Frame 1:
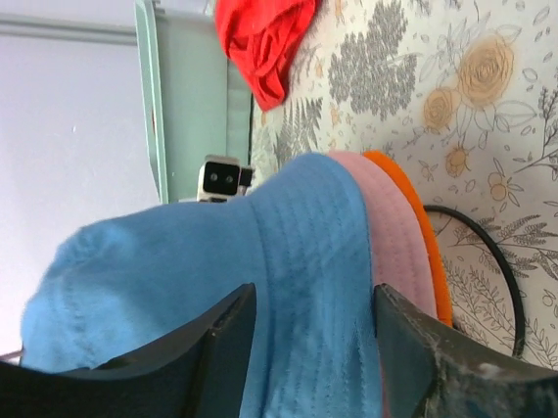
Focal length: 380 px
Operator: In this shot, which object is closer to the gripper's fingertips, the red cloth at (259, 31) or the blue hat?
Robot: The blue hat.
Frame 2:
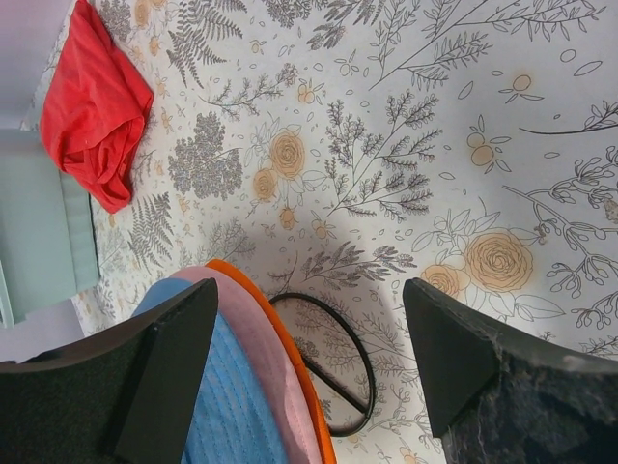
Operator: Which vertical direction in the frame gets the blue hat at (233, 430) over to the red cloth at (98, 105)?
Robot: Up.
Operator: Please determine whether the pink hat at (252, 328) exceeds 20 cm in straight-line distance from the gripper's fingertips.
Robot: No.
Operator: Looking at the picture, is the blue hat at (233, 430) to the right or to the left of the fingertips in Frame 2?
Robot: Left.
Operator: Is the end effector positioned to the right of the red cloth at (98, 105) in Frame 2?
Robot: Yes.
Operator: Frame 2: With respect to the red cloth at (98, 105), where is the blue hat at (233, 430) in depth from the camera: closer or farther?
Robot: Closer.
